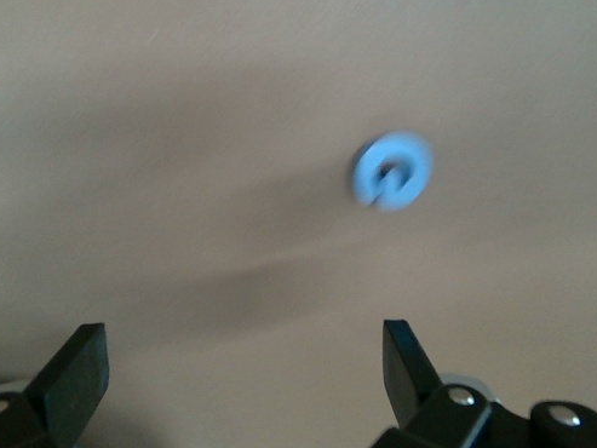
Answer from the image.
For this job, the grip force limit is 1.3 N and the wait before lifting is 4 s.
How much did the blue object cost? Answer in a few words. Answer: I can't tell from a photo.
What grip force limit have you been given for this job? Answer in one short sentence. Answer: My grip force limit is 1.3 N.
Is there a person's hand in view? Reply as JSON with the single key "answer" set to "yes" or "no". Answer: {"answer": "no"}
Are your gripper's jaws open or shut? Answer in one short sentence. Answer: My gripper's jaws are open.
What left-right and up-down translation of the end effector aligns it with the small light blue rounded letter at [392, 172], leaving depth alone? I need it in m. Roughly is fine. Tell me briefly. Answer: 0.06 meters right and 0.05 meters up, then it's aligned.
